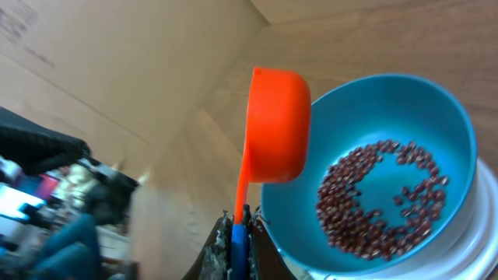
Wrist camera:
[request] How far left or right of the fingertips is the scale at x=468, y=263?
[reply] right by 14.7 cm
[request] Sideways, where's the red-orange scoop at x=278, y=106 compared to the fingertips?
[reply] right by 1.4 cm
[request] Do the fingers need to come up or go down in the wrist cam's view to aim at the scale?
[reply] down
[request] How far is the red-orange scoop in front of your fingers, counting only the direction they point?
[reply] 3.6 cm
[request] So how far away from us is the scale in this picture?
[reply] 16.8 cm
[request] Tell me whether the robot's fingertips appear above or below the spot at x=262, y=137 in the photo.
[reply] below
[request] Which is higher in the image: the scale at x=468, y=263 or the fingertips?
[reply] the fingertips
